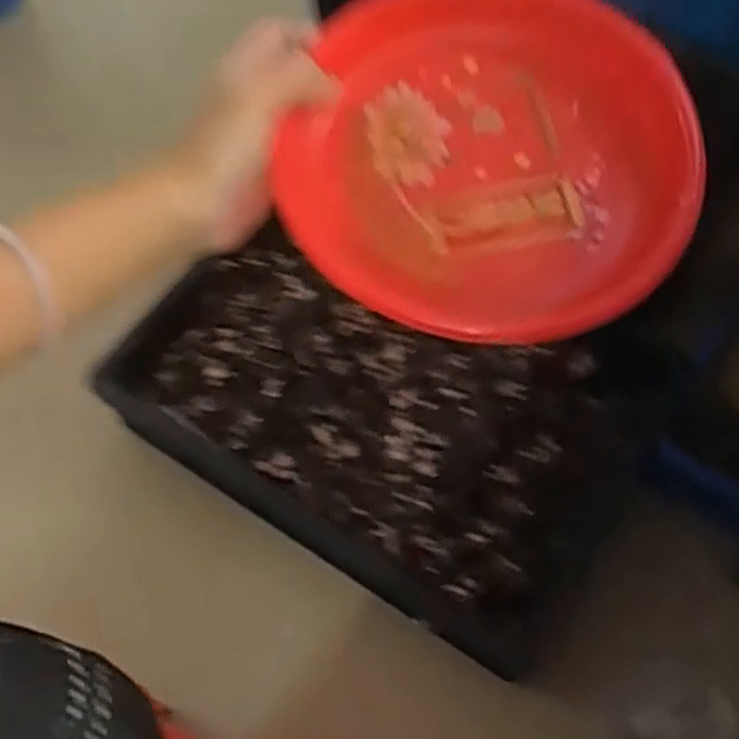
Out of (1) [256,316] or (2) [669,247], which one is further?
(1) [256,316]

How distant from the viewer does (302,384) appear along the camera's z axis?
2.999ft

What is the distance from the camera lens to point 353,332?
931 mm

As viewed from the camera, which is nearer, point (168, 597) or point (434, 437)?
point (434, 437)

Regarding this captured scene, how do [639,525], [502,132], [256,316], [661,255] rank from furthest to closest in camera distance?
[256,316] > [639,525] > [502,132] > [661,255]

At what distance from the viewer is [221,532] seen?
1.013 meters

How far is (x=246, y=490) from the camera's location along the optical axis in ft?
3.186

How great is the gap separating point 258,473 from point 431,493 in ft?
0.682

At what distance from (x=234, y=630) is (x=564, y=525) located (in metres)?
0.434

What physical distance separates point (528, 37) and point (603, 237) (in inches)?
4.57

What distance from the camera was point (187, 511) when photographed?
1013mm

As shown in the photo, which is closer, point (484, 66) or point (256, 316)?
point (484, 66)

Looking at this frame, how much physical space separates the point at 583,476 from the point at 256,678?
18.53 inches

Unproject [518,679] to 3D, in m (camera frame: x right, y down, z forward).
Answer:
(0.165, 0.343, 0.883)

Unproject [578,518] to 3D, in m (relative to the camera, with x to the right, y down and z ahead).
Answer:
(0.231, 0.165, 0.877)

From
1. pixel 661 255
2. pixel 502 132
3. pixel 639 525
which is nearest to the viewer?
pixel 661 255

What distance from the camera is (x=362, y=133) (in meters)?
0.401

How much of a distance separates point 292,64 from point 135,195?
9.7cm

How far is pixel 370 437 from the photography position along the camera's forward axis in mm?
889

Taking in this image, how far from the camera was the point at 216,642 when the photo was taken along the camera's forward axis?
1.004 meters

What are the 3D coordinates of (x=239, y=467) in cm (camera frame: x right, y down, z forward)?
(-15.6, 11.7, 95.7)

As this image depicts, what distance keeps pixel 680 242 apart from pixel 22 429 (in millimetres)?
841

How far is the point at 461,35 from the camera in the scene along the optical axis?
0.413 metres
